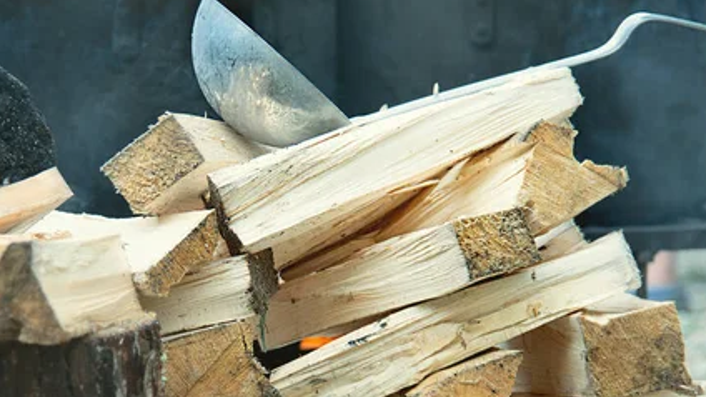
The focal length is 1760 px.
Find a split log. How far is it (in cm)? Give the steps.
Location: (372, 164)
Endpoints: (222, 224), (575, 84)
Span in the image = sqrt((575 - 222)**2 + (224 - 84)**2) = 380 px
True span ~ 32.9 cm
Depth = focal length * true span / span in the image = 1760 * 32.9 / 380 = 152.4 cm
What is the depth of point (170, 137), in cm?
149.7
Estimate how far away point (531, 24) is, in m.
1.900
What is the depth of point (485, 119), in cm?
155.7
